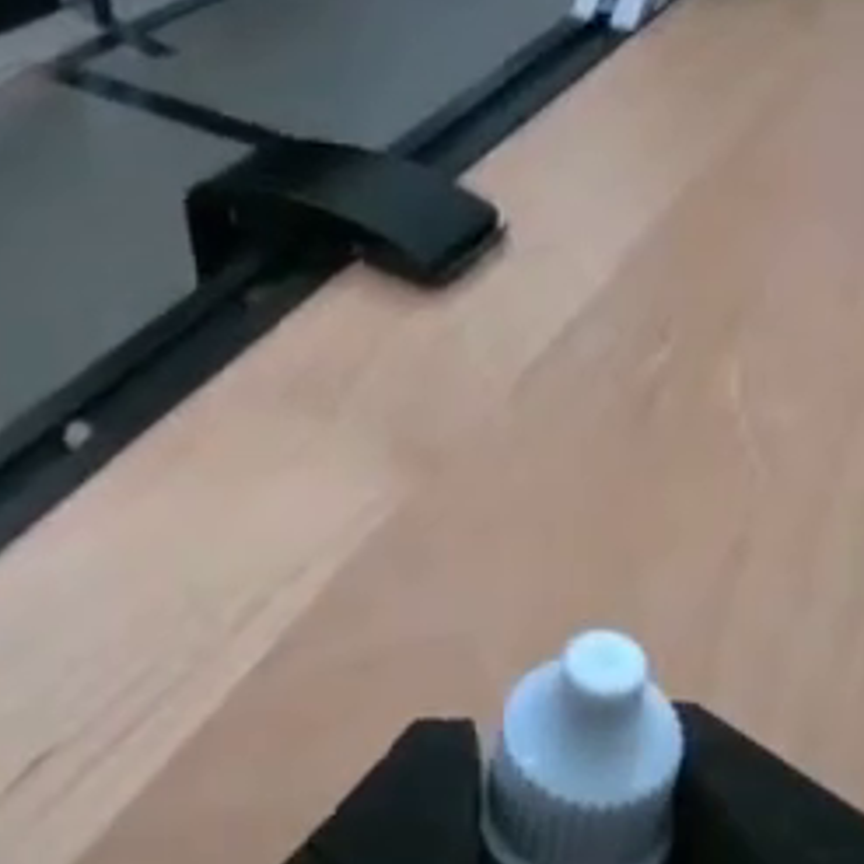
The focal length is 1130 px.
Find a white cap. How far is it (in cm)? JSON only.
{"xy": [582, 771], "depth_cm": 8.6}
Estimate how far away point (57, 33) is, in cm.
222.3
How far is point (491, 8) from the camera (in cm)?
242.5
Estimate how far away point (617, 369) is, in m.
0.20
